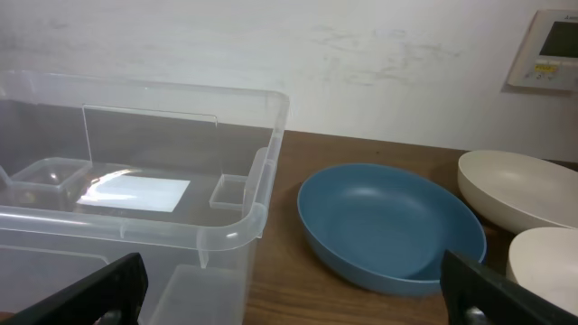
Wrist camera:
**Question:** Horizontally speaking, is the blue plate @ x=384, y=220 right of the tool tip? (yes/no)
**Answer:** Yes

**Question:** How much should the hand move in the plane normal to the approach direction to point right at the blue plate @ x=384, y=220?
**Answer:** Right 12.4 centimetres, down 15.4 centimetres

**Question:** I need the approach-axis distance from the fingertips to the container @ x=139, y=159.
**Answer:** 33.1 centimetres

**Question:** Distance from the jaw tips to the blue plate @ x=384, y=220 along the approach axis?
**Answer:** 23.9 centimetres

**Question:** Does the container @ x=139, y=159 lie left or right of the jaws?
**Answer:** Left

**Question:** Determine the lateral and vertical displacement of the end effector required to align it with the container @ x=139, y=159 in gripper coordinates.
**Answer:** Left 22.5 centimetres, down 11.0 centimetres

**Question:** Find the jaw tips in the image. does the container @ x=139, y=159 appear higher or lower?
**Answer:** Higher

